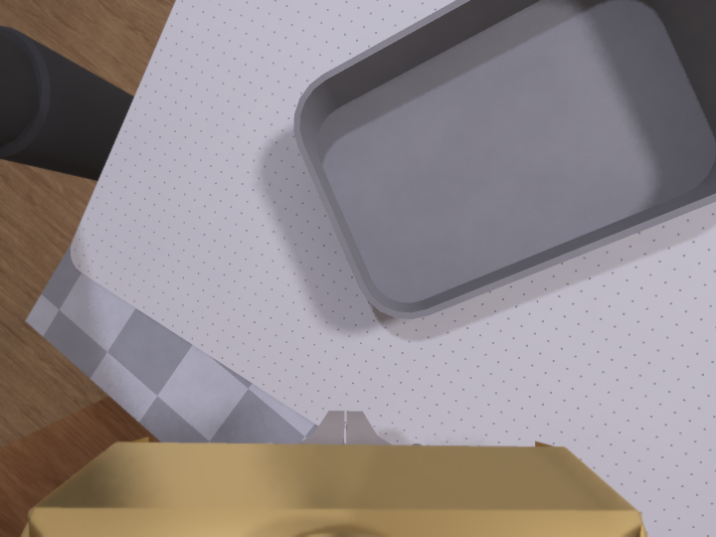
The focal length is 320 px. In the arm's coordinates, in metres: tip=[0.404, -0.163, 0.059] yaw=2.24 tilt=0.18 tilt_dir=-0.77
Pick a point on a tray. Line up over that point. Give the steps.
Tray: pixel (510, 140)
Going straight down, the gripper lands at: (370, 350)
Error right in the picture: about 0.080 m
Error up in the picture: about 0.132 m
Picture right, in the arm's axes = (cos(yaw), sin(yaw)) = (cos(2.24), sin(2.24)) = (-0.620, 0.784)
Picture up, in the arm's axes = (-sin(yaw), cos(yaw)) = (-0.784, -0.620)
Move = error right * picture right + error up * picture up = 0.080 * (-0.620, 0.784) + 0.132 * (-0.784, -0.620) = (-0.153, -0.019) m
New position = tip + move = (0.404, -0.163) + (-0.153, -0.019) = (0.251, -0.182) m
Length of the move = sqrt((-0.153)^2 + (-0.019)^2) = 0.154 m
Lined up before moving (within 0.02 m)? 0.154 >= 0.02, so no
